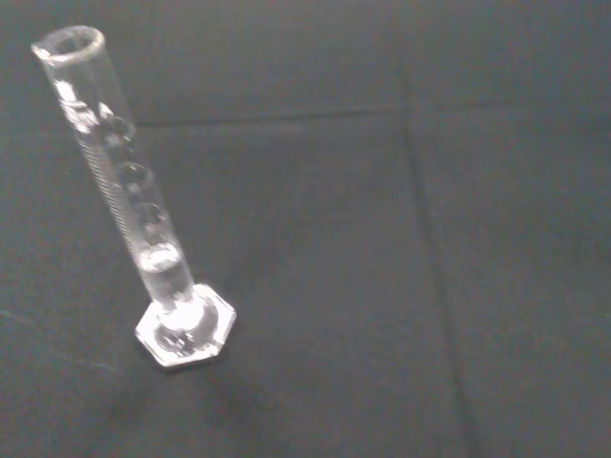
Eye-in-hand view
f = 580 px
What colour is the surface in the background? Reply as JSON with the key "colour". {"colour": "black"}
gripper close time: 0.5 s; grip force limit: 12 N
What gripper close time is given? 0.5 s
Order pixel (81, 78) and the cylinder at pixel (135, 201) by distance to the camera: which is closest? pixel (81, 78)
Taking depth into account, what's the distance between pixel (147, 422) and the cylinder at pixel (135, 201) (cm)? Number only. 13.1
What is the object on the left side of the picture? A clear graduated cylinder
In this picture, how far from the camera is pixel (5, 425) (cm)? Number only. 34.3
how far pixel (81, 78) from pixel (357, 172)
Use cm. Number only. 26.8
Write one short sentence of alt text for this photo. A clear measuring cylinder with a hexagonal base stands on a dark, creased cloth.
